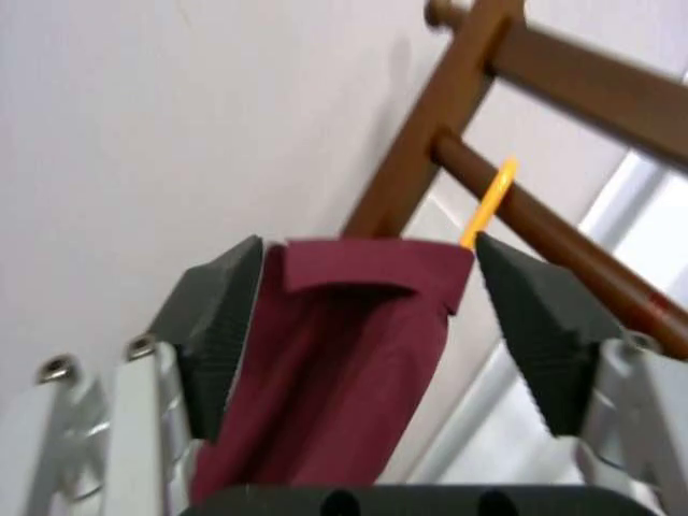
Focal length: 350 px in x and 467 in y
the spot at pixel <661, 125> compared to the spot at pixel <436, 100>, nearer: The spot at pixel <661, 125>
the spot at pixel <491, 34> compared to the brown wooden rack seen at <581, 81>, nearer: The brown wooden rack seen at <581, 81>
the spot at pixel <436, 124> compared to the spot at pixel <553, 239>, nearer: The spot at pixel <553, 239>
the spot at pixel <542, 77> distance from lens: 259 millimetres
